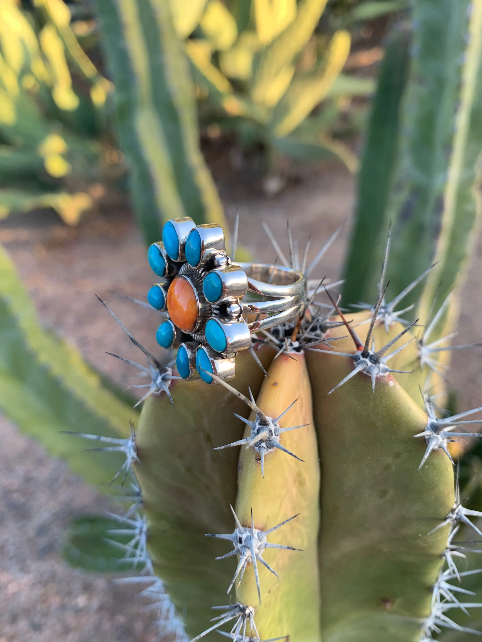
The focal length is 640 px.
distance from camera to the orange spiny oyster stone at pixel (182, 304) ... 132 millimeters
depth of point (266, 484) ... 120 millimeters
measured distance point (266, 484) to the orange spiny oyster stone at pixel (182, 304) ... 40 millimeters
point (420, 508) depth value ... 130 millimeters
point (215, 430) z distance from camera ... 140 millimeters
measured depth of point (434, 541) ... 132 millimeters
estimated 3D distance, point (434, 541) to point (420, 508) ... 8 millimeters
